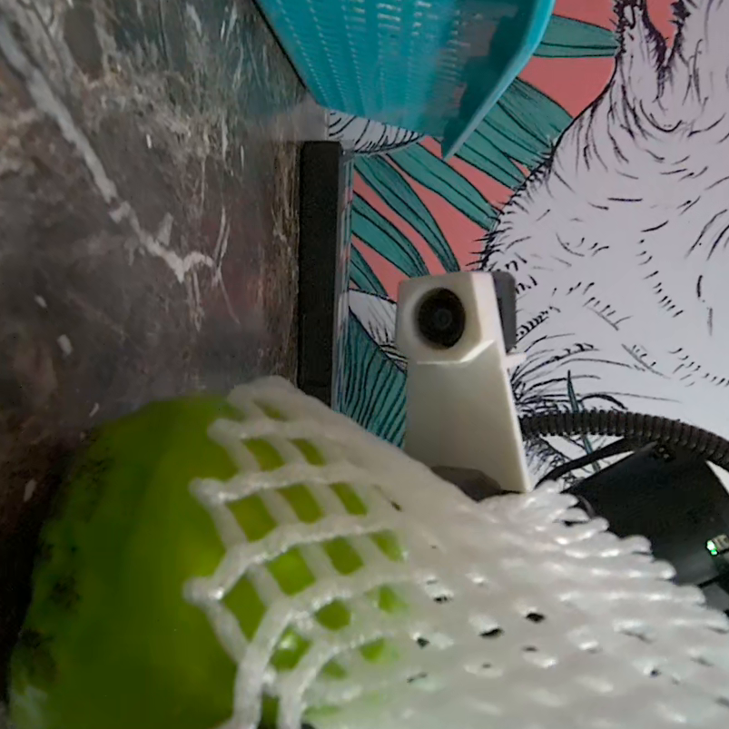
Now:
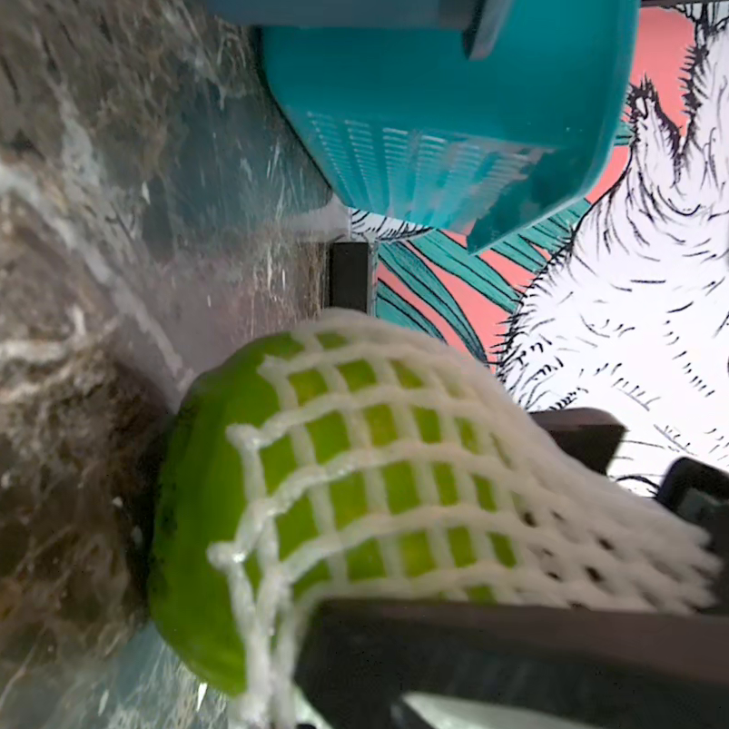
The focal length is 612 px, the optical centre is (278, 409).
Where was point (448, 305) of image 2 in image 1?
[424, 221]
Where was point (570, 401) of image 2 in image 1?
[540, 323]
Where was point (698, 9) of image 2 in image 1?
out of view
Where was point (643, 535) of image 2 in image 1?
moved
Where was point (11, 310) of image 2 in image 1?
out of view
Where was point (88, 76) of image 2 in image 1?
out of view
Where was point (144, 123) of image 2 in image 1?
out of view
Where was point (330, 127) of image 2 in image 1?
out of view
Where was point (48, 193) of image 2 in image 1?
out of view
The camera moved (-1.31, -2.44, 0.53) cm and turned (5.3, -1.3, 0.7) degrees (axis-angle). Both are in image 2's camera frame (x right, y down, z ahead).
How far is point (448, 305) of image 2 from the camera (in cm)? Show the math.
Match in image 1: (424, 221)
Lens distortion: small, but non-square pixels can throw off triangulation
Estimated depth: about 67.0 cm
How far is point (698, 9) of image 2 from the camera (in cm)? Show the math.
Match in image 1: out of view, so can't triangulate
Estimated depth: about 62.0 cm
